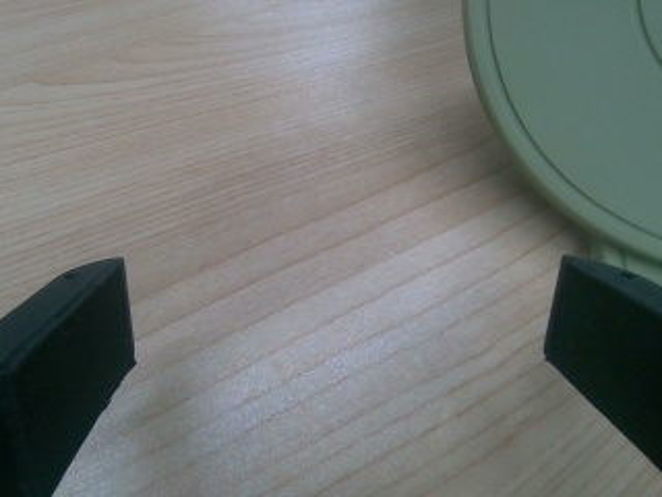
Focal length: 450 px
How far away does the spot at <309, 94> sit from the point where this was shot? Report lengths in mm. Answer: Roughly 166 mm from the viewpoint.
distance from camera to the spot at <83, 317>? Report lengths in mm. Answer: The spot at <83, 317> sits about 69 mm away.
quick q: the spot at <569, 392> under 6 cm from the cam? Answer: Nope.
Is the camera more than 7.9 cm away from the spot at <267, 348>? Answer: Yep.
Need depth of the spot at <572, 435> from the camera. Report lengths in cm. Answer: Somewhere near 11.5 cm.
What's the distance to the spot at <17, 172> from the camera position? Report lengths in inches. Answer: Maybe 5.4 in.
